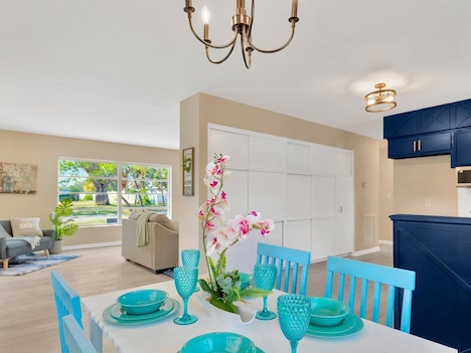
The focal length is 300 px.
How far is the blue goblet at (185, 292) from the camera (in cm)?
120.6
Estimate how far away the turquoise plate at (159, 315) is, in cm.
122.1
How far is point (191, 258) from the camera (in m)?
1.422
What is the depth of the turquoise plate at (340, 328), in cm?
109.0
